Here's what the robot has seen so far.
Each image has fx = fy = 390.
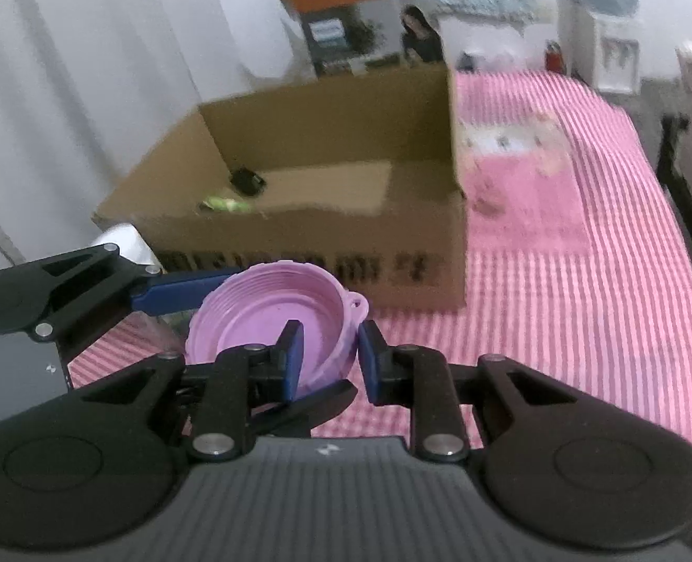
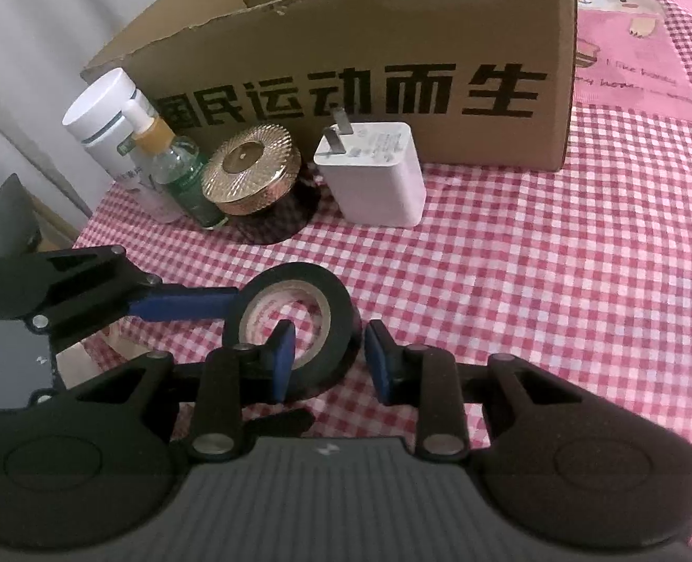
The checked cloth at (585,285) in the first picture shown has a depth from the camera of 29.1 centimetres.
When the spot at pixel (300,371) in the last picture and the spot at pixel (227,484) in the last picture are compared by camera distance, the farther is the spot at pixel (300,371) in the last picture.
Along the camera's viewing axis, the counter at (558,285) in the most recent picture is 16.5 centimetres out.
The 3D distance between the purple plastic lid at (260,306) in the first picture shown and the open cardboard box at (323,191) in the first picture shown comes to 29.2 centimetres.
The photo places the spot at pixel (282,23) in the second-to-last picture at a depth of 162.6 centimetres.
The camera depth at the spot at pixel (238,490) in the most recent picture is 4.9 centimetres.
